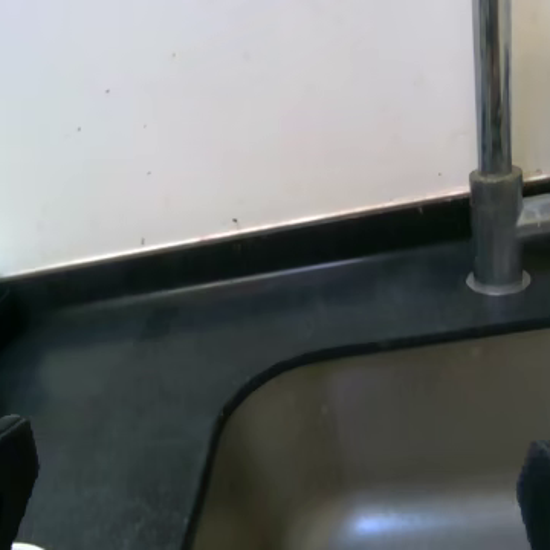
Q: What's the horizontal offset of the faucet at <492, 138> from the tool tip in this view?
A: 0.124 m right, approximately.
Q: How far from the tips of my gripper is the sink basin at <480, 443>?
A: Something like 0.266 m.
Q: How far forward is the faucet at <492, 138>, measured from the fingertips along where the gripper points?
A: Around 0.270 m to go.
